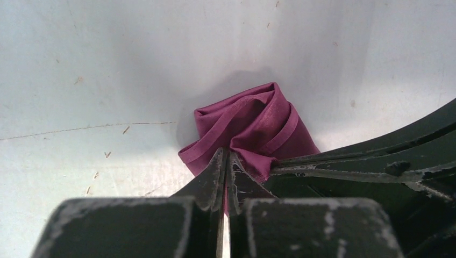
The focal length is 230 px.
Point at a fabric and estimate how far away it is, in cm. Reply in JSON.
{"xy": [250, 123], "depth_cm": 15.2}
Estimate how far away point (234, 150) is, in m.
0.147
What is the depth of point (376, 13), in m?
0.181
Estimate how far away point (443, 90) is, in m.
0.228
